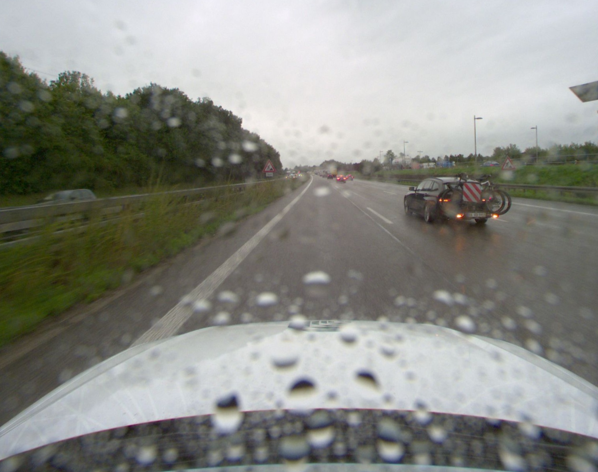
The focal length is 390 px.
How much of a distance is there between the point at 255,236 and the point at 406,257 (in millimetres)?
4204

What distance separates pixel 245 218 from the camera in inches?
582

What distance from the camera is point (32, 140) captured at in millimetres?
34702

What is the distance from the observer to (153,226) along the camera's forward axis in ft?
25.2

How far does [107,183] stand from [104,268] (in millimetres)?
45396

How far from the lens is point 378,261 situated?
22.7ft

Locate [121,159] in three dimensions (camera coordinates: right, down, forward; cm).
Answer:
(-2435, -1058, 5314)

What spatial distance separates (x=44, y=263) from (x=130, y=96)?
73.4 meters

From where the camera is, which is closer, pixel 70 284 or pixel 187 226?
pixel 70 284

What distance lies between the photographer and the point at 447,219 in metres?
10.3

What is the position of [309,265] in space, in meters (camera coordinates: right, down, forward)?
(0.19, 0.46, 6.68)

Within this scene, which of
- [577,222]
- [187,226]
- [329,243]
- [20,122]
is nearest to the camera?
[329,243]

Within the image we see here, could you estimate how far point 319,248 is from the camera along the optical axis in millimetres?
8193

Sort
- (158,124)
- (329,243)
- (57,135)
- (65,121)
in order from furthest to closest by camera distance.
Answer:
1. (158,124)
2. (65,121)
3. (57,135)
4. (329,243)

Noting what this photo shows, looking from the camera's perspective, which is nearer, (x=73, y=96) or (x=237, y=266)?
(x=237, y=266)

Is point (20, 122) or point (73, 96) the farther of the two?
point (73, 96)

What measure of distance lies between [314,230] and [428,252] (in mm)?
4049

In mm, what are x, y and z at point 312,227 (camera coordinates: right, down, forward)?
(418, -300, 11559)

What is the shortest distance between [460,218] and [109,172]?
50325 millimetres

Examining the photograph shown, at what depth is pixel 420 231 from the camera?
10407 millimetres

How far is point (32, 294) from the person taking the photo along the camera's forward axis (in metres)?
4.68

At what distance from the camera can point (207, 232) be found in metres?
10.6

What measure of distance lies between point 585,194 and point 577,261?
665 inches
